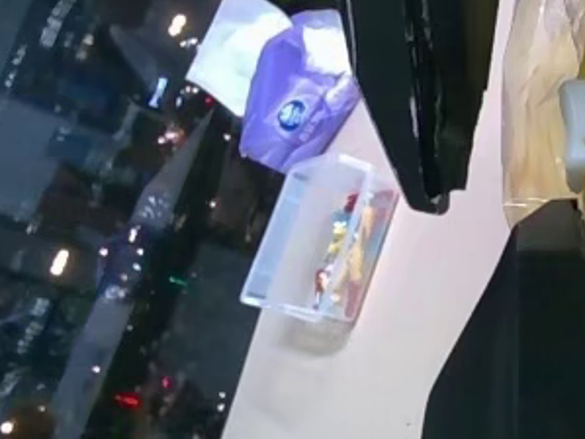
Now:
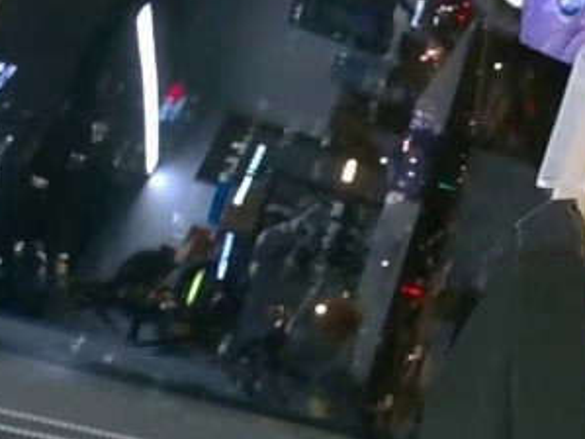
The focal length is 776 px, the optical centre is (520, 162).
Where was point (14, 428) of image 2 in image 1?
out of view
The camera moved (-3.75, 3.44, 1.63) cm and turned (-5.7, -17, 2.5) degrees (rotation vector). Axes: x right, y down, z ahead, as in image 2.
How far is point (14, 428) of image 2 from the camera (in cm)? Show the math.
In image 1: out of view, so can't triangulate
Depth by eye ≈ 75.6 cm
